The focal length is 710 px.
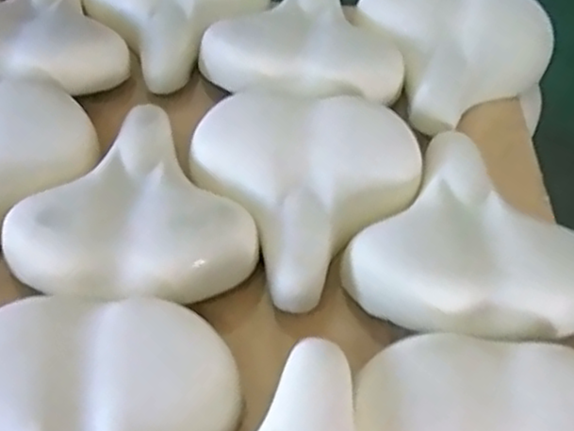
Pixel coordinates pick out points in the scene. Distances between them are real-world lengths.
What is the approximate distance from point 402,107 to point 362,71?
77 millimetres

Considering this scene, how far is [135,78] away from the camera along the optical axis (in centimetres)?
88.4

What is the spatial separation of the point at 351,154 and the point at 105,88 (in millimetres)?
316

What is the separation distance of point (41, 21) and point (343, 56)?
0.379 m

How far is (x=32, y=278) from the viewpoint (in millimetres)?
648

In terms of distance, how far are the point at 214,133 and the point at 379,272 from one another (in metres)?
0.227

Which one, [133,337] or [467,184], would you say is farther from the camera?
[467,184]

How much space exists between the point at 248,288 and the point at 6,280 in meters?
0.246

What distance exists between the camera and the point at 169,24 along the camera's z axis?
88.4 cm

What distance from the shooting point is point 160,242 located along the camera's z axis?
66.1 centimetres

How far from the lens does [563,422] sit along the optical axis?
59.6 cm

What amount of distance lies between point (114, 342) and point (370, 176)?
31.6cm

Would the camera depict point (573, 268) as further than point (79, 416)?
Yes

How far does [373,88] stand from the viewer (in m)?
0.857

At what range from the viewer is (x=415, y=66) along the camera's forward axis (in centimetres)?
86.5

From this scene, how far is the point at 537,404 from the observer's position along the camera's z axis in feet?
1.977

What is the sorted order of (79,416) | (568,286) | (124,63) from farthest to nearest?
(124,63) → (568,286) → (79,416)

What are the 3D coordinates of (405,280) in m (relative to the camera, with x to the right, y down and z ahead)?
(0.111, 0.061, 0.690)

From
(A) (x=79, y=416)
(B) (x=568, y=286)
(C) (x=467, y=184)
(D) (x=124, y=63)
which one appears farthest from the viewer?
(D) (x=124, y=63)

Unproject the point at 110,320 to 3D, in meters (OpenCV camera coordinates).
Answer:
(-0.150, 0.089, 0.607)

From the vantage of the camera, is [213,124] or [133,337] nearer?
[133,337]

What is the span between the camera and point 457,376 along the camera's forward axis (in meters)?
0.618

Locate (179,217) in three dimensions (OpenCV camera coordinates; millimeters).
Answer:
(-101, 2, 669)
